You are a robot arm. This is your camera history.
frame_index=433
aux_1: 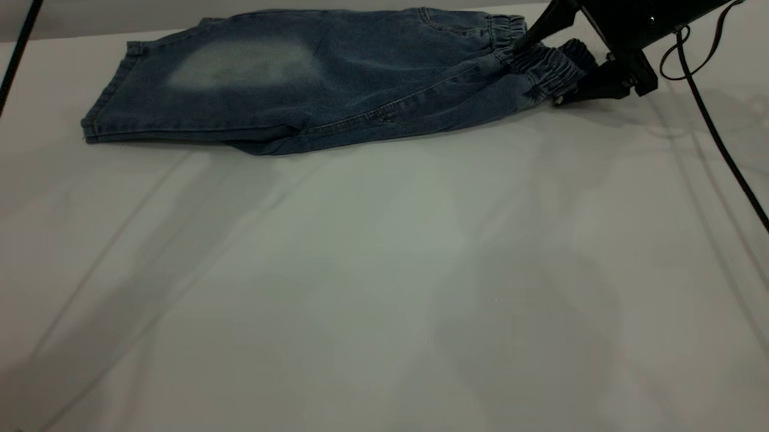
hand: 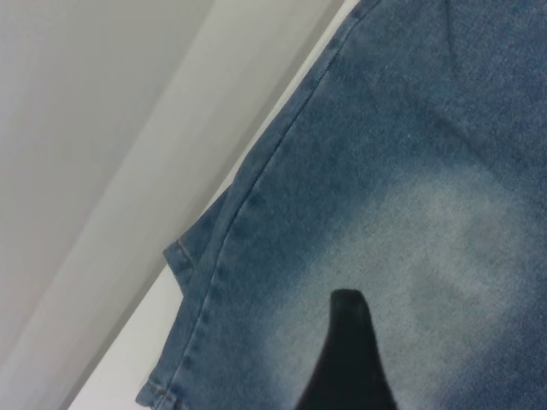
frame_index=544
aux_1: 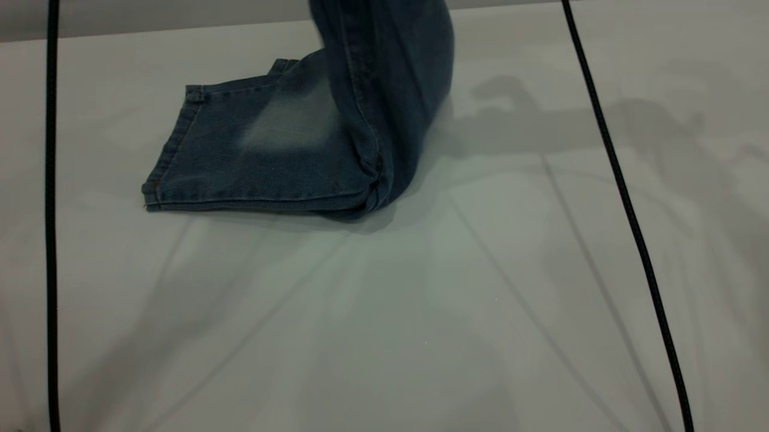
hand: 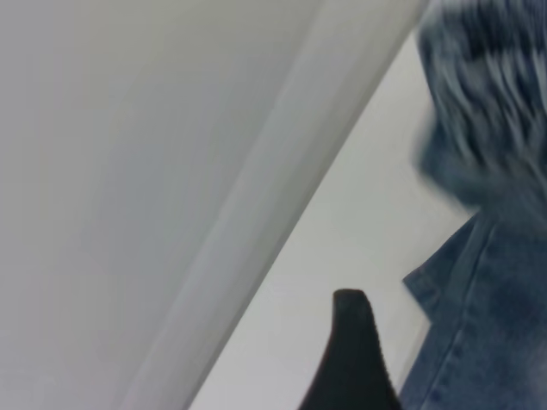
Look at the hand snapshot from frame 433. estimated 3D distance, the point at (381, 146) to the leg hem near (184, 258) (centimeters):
15.3
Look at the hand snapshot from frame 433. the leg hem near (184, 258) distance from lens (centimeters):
35.3
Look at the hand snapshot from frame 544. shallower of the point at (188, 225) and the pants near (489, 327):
pants near (489, 327)
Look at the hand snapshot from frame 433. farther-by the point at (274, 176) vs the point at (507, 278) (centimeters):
4.3
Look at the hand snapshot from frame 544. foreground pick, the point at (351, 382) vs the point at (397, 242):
point at (351, 382)
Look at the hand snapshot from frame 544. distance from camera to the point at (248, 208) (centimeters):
48.3
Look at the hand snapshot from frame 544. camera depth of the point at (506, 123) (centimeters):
37.4
